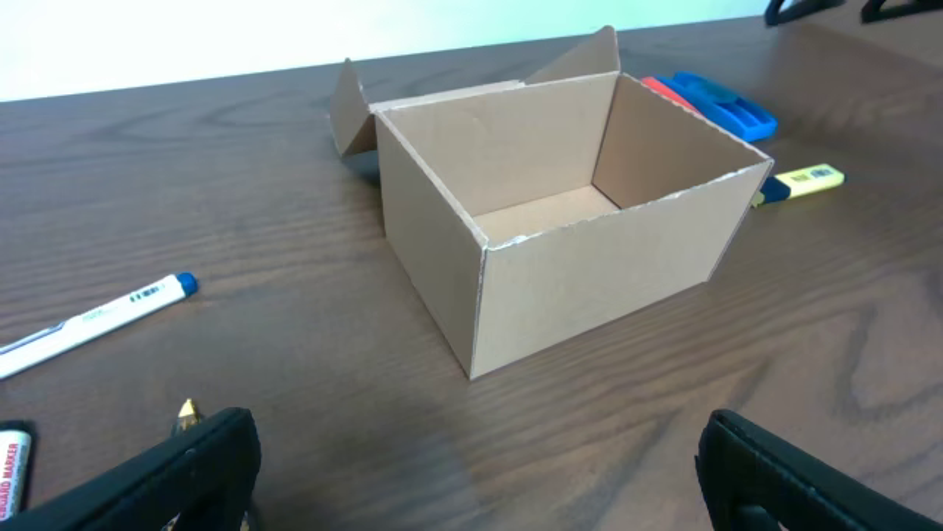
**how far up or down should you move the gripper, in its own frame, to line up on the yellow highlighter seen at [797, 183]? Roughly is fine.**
For the arm to point straight at the yellow highlighter seen at [797, 183], its up/down shift in the end effector's frame is 45 millimeters down.

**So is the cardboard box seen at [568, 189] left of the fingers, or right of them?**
Right, I think.

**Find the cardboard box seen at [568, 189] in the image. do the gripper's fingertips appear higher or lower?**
In the image, the gripper's fingertips appear lower than the cardboard box seen at [568, 189].

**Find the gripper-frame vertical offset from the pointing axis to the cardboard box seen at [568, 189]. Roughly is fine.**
The TCP, moving up or down in gripper coordinates to center on the cardboard box seen at [568, 189], needs to go 49 millimeters down.

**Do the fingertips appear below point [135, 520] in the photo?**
No.

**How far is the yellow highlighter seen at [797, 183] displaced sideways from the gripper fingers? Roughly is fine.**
Roughly 283 millimeters to the right for the yellow highlighter seen at [797, 183].

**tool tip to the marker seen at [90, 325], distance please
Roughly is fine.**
It measures 273 millimeters.

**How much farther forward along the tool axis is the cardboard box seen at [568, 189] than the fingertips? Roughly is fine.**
Estimated 326 millimeters.

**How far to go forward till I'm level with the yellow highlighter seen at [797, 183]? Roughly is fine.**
About 334 millimeters, forward only.

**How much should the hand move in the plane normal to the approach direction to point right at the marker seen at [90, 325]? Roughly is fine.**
The sideways and vertical offset from the gripper's axis to the marker seen at [90, 325] is 215 millimeters to the left and 74 millimeters down.

